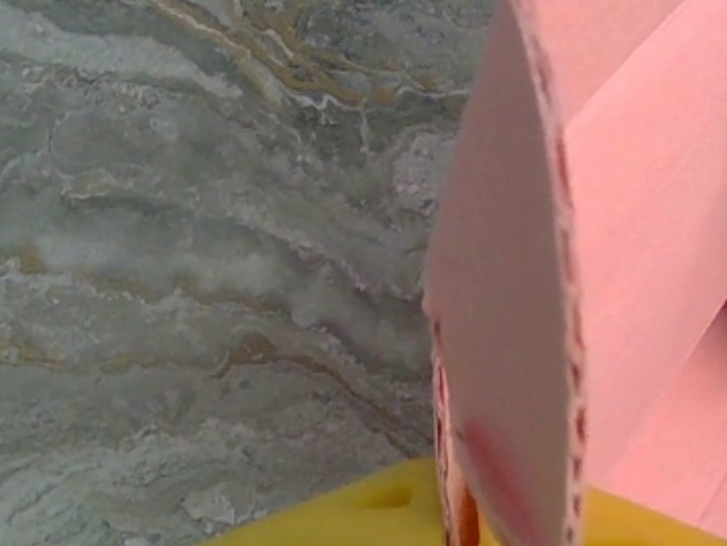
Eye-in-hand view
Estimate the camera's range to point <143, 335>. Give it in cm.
18.1
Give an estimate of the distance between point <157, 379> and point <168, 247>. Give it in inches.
1.2
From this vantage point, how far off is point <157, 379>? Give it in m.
0.180
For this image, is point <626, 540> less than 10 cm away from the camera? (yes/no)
yes
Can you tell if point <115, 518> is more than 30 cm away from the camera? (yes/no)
no
